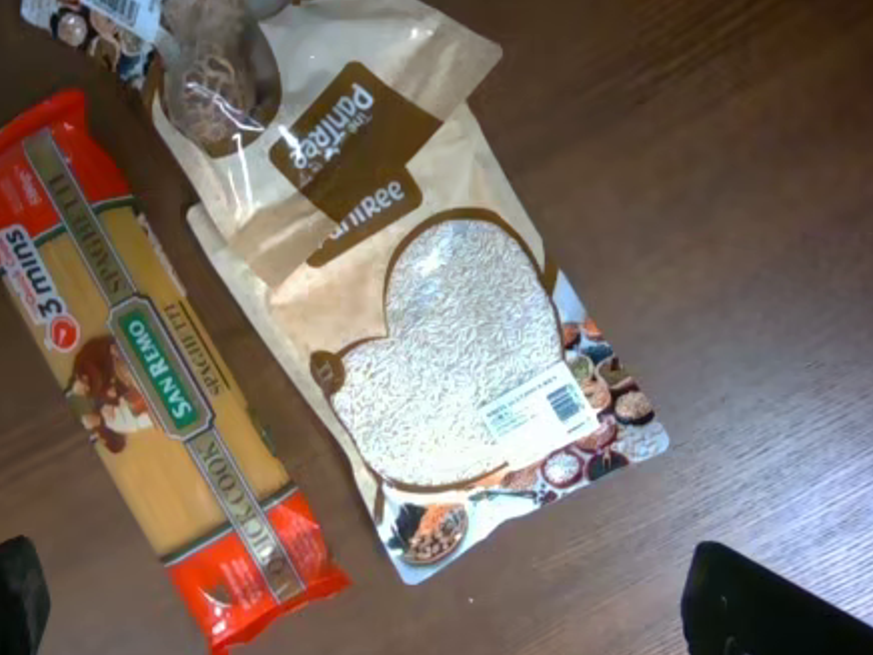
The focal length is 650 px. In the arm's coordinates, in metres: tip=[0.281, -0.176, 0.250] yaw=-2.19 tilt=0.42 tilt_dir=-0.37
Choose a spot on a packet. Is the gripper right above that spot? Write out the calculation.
Packet: at (37, 187)
Spot straight below the gripper: (420, 394)
Offset right in the picture ≈ -0.203 m
Offset up in the picture ≈ 0.107 m
Picture right, in the arm's axes = (cos(yaw), sin(yaw)) = (cos(-2.19), sin(-2.19)) = (-0.580, -0.814)
Picture up, in the arm's axes = (-sin(yaw), cos(yaw)) = (0.814, -0.580)
Move = offset right * picture right + offset up * picture up = -0.203 * (-0.580, -0.814) + 0.107 * (0.814, -0.580) = (0.205, 0.103) m
Target = tip + move = (0.281, -0.176) + (0.205, 0.103) = (0.486, -0.073) m
Distance to move = sqrt(0.205^2 + 0.103^2) = 0.229 m
Lined up (within 0.02 m)? 0.229 >= 0.02, so no
